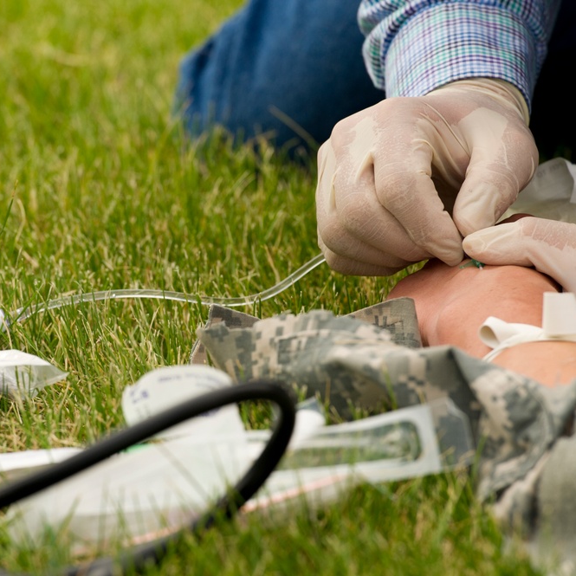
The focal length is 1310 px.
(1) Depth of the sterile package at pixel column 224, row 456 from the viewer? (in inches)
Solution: 20.0 in
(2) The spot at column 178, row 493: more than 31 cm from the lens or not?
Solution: yes
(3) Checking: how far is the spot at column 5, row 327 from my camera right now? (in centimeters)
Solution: 67.1 cm
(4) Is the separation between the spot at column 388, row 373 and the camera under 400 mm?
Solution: no
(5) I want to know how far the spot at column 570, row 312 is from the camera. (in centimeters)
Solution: 56.9 cm
